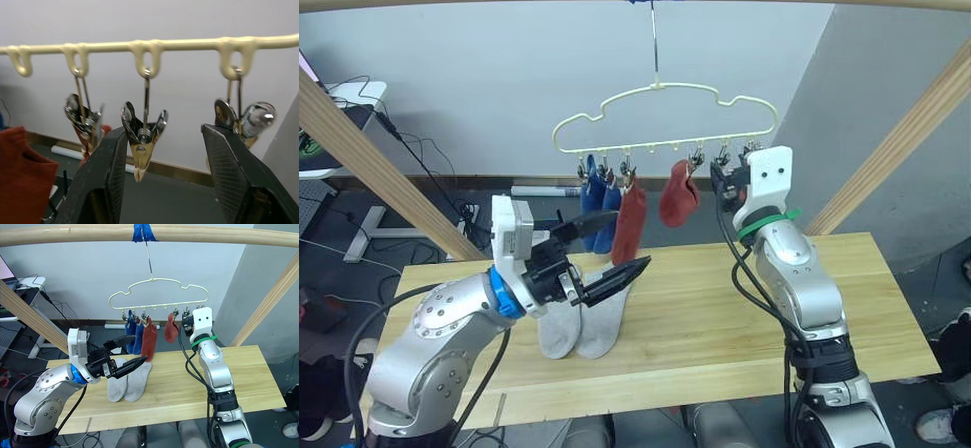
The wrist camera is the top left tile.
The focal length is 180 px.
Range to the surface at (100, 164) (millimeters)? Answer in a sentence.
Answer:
From the lens, the surface at (100, 164) is about 67 mm away.
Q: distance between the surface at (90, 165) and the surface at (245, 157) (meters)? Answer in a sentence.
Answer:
Measured in 3D, the distance from the surface at (90, 165) to the surface at (245, 157) is 0.058 m.
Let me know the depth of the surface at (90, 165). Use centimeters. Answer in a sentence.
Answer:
Seen from the camera, the surface at (90, 165) lies at a depth of 6.8 cm.
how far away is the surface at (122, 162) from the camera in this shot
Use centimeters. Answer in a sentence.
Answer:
Seen from the camera, the surface at (122, 162) lies at a depth of 8.5 cm.
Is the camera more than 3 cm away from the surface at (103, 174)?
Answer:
yes
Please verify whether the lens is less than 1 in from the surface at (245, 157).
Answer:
no
